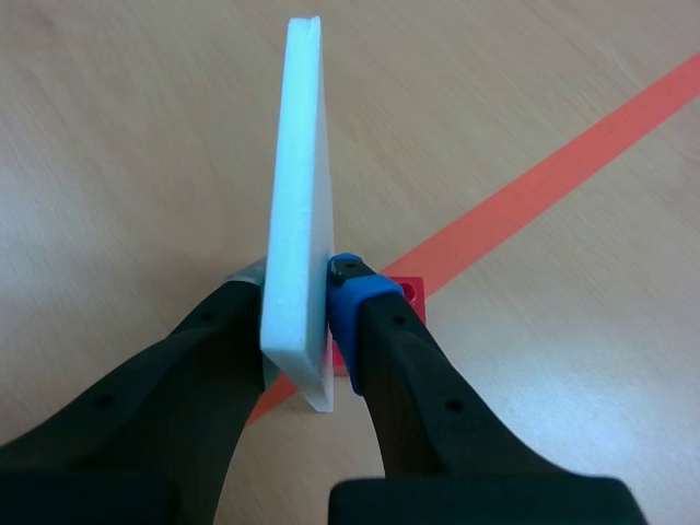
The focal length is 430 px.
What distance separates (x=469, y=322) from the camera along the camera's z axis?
177 millimetres

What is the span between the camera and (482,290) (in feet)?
0.60

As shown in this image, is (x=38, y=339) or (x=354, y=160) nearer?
(x=38, y=339)

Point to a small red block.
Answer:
(408, 291)

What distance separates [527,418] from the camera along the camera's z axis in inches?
6.47

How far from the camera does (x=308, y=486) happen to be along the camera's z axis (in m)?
0.15

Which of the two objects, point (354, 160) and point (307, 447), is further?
point (354, 160)

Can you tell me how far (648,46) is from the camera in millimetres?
252

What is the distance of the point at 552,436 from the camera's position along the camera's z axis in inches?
6.40

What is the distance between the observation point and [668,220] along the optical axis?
0.676ft

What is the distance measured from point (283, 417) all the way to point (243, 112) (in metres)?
0.14

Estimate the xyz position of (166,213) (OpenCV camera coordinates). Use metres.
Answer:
(-0.081, -0.020, 0.182)

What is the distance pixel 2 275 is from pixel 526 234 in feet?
0.72

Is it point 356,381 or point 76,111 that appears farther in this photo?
point 76,111

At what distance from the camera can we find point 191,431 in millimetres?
76

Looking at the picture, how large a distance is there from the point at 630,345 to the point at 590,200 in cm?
7.0

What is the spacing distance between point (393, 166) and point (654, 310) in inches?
5.25

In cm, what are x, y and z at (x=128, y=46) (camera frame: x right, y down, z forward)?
(-11.7, -11.0, 21.6)
